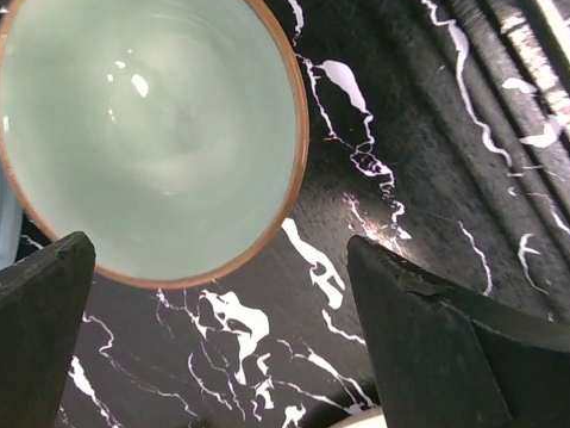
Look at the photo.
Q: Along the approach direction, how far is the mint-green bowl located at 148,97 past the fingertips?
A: The mint-green bowl located at 148,97 is 66 mm ahead.
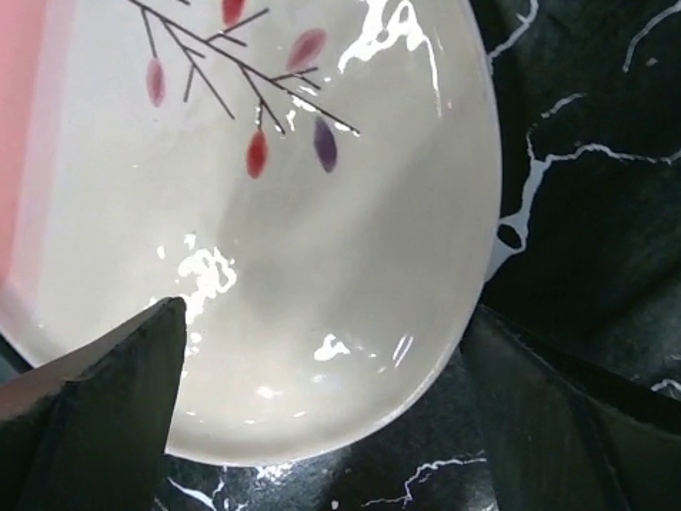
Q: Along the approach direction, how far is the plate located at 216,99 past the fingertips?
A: The plate located at 216,99 is 45 mm ahead.
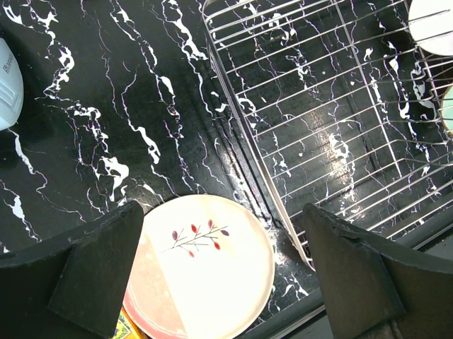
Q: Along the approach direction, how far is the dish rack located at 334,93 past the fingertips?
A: The dish rack located at 334,93 is 273 mm ahead.
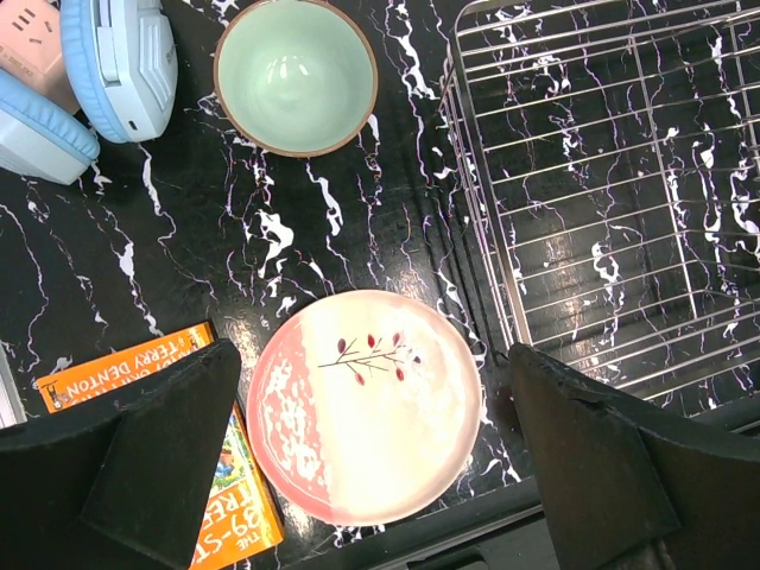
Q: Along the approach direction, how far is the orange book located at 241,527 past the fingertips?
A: The orange book located at 241,527 is 14 mm ahead.
